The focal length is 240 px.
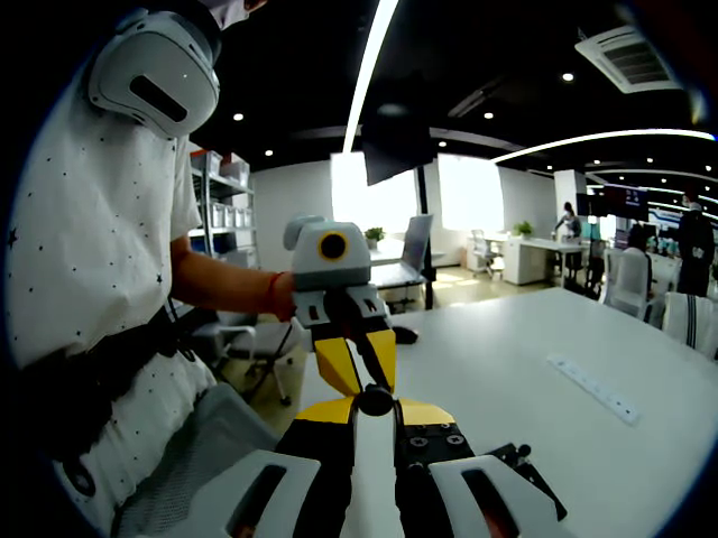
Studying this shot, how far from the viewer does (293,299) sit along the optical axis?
0.220 metres

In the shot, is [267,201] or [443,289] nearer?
[443,289]

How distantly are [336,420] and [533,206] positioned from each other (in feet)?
22.154

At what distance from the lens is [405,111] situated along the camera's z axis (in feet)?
2.461

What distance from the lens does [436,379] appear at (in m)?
0.473

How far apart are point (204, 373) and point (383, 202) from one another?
15.213 ft

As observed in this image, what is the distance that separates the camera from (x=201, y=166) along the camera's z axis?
4.978 ft

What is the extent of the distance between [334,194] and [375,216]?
91.6 cm

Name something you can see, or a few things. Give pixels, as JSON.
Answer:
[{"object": "window", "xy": [393, 185]}]

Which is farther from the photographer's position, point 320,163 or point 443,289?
point 320,163

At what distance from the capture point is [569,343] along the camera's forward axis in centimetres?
49.1

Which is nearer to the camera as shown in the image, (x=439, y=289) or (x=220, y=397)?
(x=220, y=397)

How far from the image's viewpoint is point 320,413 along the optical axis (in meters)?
0.087

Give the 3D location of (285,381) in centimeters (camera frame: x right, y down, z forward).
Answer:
(-63.9, 72.3, 164.3)

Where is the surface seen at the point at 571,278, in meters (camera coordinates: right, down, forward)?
(3.640, -0.158, 3.139)

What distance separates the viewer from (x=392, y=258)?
7.713ft

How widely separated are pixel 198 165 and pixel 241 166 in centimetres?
102.7

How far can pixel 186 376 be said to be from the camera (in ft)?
0.685
